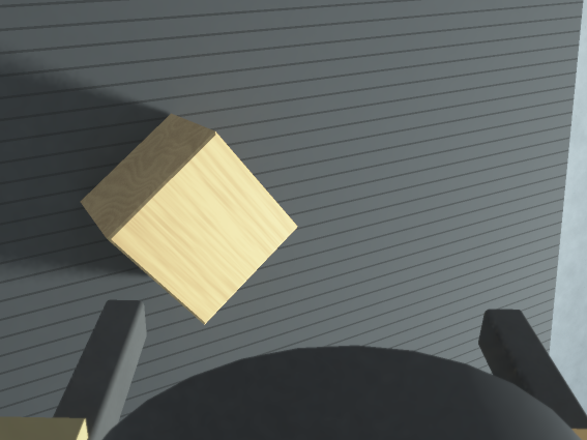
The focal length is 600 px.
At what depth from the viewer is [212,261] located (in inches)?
9.67

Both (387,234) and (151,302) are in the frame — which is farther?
(387,234)

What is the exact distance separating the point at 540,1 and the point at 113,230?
0.969 ft

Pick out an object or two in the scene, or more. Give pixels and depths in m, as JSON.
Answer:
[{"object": "cube", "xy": [188, 214], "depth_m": 0.235}]

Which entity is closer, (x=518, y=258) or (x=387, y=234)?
(x=387, y=234)

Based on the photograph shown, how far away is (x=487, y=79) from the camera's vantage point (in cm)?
36.6

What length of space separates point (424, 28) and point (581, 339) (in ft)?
6.94

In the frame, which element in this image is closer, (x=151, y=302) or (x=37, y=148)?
(x=37, y=148)

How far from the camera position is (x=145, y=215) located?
227mm

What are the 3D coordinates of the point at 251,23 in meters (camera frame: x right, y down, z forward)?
(-0.020, -0.093, 0.286)

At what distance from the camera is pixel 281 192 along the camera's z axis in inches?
12.56

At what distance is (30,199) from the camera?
0.26m

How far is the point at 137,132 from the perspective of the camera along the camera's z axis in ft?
0.90

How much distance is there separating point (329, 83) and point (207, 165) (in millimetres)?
109

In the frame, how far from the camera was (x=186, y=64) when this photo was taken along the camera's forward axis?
0.28 meters

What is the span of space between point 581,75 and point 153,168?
1.83 m

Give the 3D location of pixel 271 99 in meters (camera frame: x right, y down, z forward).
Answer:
(-0.011, -0.060, 0.302)

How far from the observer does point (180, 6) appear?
0.880 ft
